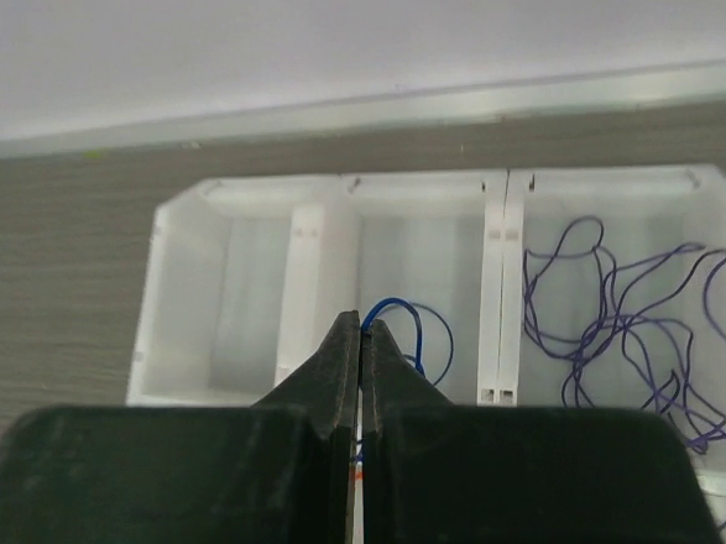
Please compute the straight-line distance between point (132, 198) and point (429, 72). I need it in cm. Digits only.
=> 29.7
How far does point (429, 72) lie from the point of view of this shot, in cm? Digits only.
=> 37.4
From this vantage point, how far off is point (705, 69), in cm? Digits only.
=> 33.1
What is the distance between the camera and point (83, 94), in cm? Digits only.
=> 43.7
Find the distance between point (254, 320) and the camera. I need it in cm. Digits only.
=> 39.4
Let me know the depth of point (219, 111). I need it in cm. Digits only.
=> 45.2
How far from the camera would you say point (473, 325) is, in cm? Digits only.
=> 34.0
What depth does the camera see point (132, 198) at, in cm? Digits only.
=> 46.0
